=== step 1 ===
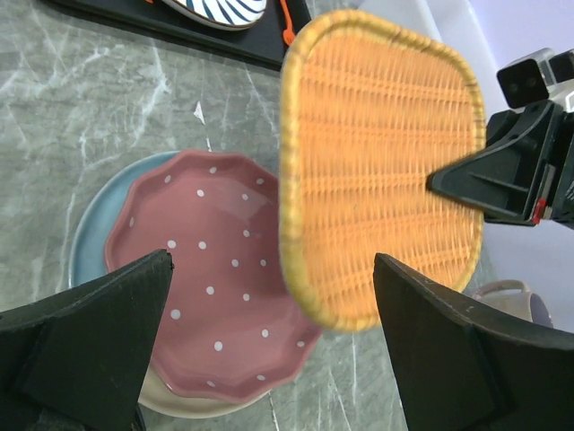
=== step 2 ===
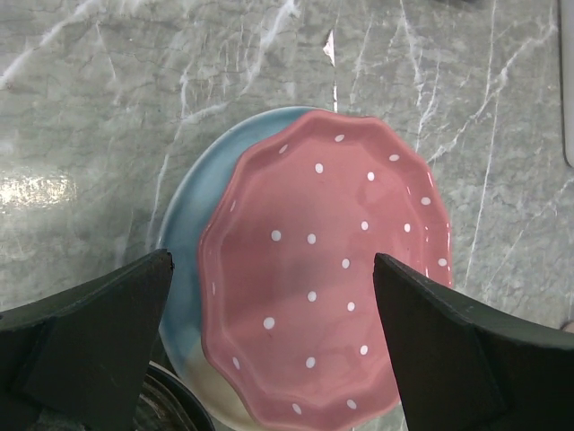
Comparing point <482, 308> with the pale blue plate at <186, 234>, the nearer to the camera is point <482, 308>.
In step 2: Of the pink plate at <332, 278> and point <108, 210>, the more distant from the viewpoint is the pink plate at <332, 278>.
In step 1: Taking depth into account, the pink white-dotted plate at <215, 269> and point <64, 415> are 196 mm apart.
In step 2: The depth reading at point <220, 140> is 191 mm.
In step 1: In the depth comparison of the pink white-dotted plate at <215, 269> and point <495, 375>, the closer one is point <495, 375>.
